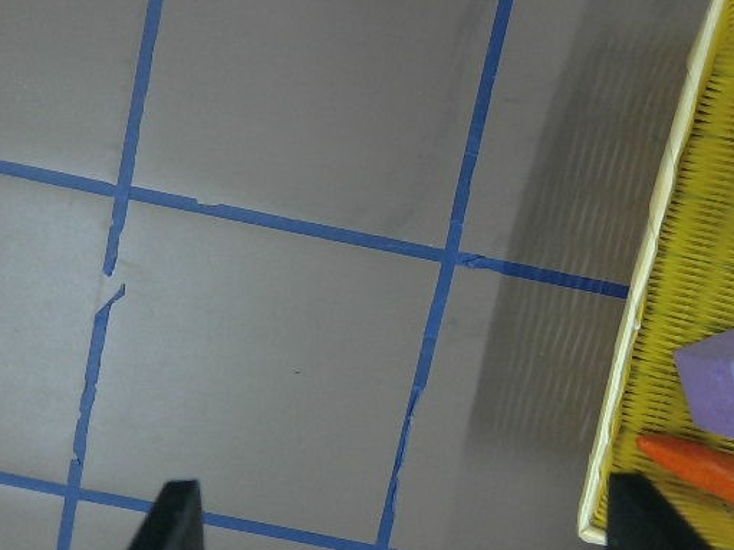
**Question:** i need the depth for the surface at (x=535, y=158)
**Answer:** 47.7 cm.

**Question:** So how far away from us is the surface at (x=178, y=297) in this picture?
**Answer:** Maybe 48.9 cm.

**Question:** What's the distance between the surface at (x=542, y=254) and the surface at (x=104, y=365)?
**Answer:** Around 33.4 cm, point to point.

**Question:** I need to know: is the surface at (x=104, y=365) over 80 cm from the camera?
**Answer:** No

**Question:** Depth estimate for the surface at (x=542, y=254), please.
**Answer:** About 48.8 cm from the camera.

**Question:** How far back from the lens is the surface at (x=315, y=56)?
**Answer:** It's roughly 46.4 cm from the lens.

